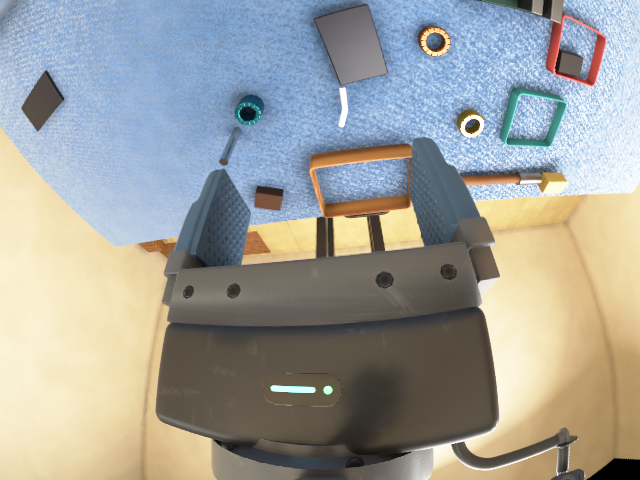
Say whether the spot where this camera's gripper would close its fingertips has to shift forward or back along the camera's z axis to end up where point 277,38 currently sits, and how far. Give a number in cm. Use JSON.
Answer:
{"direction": "forward", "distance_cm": 8.9}

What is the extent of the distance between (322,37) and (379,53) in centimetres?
6.5

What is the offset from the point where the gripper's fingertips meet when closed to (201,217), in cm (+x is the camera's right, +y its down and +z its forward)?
(-5.3, 2.3, -2.6)

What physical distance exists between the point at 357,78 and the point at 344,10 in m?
0.085

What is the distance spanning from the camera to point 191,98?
27.1 centimetres

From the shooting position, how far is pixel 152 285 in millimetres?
1925

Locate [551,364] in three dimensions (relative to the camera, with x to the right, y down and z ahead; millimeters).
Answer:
(1658, 892, 1068)

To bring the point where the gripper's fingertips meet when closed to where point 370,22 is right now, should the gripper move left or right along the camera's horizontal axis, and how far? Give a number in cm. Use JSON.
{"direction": "right", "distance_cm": 5.2}

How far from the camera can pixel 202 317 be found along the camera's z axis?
0.218 ft

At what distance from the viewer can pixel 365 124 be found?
31.9 cm

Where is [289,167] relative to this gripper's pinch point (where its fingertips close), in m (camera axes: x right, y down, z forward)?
(-0.049, -0.084, 0.259)

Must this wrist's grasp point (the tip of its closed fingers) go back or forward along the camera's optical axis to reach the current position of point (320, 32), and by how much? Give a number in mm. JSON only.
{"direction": "forward", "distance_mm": 72}

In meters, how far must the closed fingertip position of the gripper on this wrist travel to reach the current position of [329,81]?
0.215

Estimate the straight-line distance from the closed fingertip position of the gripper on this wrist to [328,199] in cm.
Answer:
32.6

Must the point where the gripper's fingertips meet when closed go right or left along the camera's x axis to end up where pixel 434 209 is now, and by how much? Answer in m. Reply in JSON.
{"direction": "right", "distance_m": 0.044}

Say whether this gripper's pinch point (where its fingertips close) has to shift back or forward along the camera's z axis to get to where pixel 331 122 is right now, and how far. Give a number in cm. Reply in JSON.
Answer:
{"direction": "forward", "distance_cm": 19.0}

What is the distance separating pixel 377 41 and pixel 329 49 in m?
0.054

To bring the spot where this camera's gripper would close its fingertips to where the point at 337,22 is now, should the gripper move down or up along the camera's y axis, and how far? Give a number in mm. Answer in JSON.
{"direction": "up", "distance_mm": 193}

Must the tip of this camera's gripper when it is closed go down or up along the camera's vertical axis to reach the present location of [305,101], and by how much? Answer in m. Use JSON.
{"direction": "up", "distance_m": 0.148}

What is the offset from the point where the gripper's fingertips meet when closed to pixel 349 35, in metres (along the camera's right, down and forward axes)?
(0.031, -0.185, 0.074)
